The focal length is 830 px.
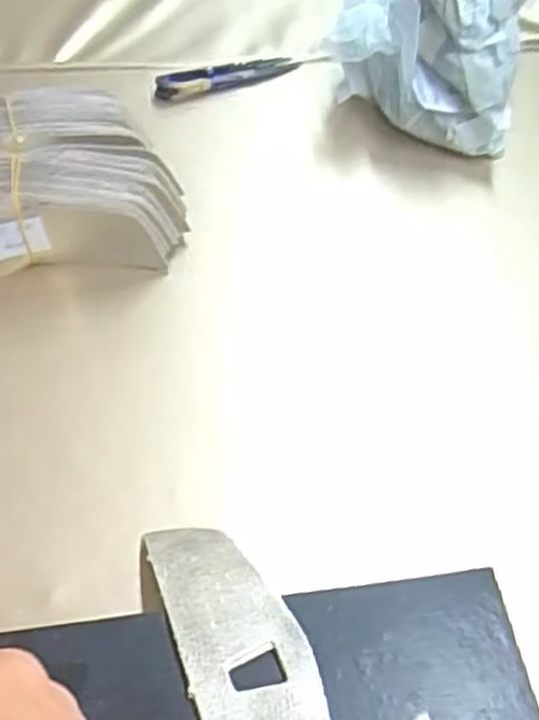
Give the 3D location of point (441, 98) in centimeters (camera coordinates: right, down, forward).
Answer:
(10.4, -15.8, 53.4)

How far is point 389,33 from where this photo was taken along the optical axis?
520 millimetres

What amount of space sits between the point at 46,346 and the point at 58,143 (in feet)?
0.37

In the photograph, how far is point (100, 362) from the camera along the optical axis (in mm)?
437

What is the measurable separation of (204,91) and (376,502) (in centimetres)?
31.7

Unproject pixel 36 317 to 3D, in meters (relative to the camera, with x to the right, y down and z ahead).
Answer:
(-0.128, -0.023, 0.451)

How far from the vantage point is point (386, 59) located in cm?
52.6

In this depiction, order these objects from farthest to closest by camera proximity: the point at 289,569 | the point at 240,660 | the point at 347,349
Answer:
the point at 347,349
the point at 289,569
the point at 240,660

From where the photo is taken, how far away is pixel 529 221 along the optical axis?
0.53 metres

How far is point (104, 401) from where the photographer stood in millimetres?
422

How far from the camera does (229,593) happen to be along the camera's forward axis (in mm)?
342

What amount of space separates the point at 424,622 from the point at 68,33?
48.3 centimetres

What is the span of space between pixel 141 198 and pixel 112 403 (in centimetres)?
11.6

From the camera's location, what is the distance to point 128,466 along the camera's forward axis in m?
0.40

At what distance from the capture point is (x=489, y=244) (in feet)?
1.66

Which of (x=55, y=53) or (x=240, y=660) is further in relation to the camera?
(x=55, y=53)

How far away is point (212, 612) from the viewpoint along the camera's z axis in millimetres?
335

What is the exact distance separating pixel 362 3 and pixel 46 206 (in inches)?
9.18

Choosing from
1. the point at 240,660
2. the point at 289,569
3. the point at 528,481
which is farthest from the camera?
the point at 528,481

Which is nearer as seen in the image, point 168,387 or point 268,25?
point 168,387

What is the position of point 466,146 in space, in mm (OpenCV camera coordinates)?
(122, -131, 540)

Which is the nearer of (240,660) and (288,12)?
(240,660)

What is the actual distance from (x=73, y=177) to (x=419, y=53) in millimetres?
226
